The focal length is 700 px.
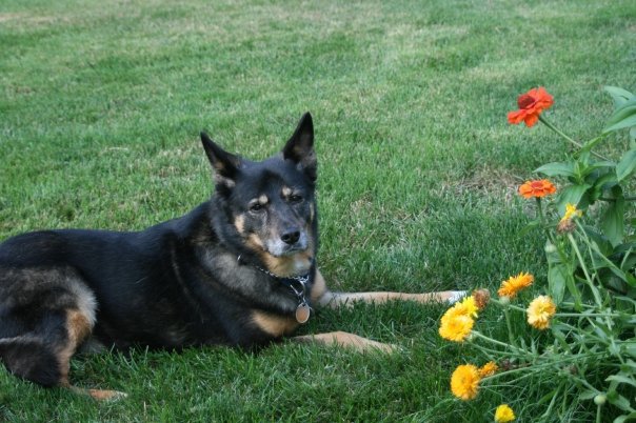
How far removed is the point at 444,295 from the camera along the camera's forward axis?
12.7 ft

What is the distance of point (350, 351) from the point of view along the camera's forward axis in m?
3.40

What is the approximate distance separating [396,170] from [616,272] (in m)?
3.17

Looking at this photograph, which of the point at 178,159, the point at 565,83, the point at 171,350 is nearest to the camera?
the point at 171,350

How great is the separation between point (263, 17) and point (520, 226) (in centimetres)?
965

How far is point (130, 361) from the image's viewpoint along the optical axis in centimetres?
370

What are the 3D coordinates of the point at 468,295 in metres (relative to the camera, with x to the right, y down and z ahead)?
(0.81, 0.45, 3.77)

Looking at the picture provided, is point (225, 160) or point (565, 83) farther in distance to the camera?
point (565, 83)

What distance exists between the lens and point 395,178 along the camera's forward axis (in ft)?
17.8

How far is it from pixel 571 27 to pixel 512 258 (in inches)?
283

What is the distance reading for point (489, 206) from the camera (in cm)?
489

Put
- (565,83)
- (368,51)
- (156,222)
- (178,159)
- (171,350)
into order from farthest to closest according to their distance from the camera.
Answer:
(368,51)
(565,83)
(178,159)
(156,222)
(171,350)

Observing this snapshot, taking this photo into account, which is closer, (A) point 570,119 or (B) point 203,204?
(B) point 203,204

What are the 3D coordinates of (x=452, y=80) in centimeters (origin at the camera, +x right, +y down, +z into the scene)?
(156, -152, 816)

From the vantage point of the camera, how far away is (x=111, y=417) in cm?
318

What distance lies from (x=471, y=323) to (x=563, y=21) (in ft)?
30.8

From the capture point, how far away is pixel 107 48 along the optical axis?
36.9ft

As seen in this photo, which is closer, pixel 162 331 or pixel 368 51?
pixel 162 331

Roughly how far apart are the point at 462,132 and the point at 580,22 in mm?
5188

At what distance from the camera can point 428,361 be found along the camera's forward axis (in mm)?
3229

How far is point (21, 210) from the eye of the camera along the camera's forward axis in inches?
212

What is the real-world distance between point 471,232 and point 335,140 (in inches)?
90.3

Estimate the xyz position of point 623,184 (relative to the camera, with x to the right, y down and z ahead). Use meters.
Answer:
(2.05, -0.18, 4.71)
